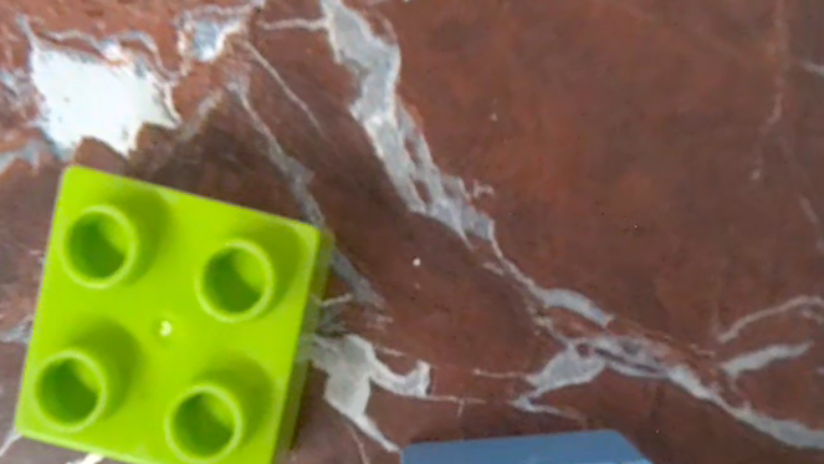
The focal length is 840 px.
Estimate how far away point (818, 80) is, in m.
0.118
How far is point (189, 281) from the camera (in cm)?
10.1
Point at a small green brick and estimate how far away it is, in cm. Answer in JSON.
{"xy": [182, 283], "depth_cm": 10.1}
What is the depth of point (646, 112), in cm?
11.9
